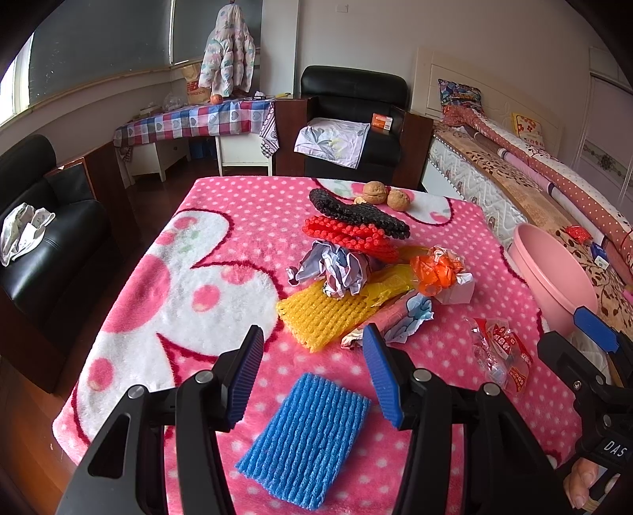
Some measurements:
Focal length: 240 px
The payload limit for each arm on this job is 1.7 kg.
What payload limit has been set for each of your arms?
Each arm has a payload limit of 1.7 kg.

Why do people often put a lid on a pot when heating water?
A lid traps heat and steam, so the water boils sooner.

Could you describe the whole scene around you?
A table covered with a pink and white patterned cloth stands in front of you, with colourful textured pieces, wrappers and walnuts on it. Behind it are black armchairs with wooden sides and a desk draped in a checked cloth. A bed with patterned bedding is on the right, near a pink basin.

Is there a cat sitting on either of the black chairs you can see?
No, there is no cat on either of the black chairs.

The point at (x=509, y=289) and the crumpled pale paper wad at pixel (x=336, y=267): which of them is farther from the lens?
point at (x=509, y=289)

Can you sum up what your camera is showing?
Your black grippers with blue pads are reaching over a pink dotted cloth that holds folded knit-like pieces, crumpled wrappers and walnuts, in a room with a bed and black chairs.

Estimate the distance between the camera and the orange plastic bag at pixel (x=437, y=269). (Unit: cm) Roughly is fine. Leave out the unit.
20

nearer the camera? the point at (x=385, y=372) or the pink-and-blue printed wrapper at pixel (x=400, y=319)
point at (x=385, y=372)

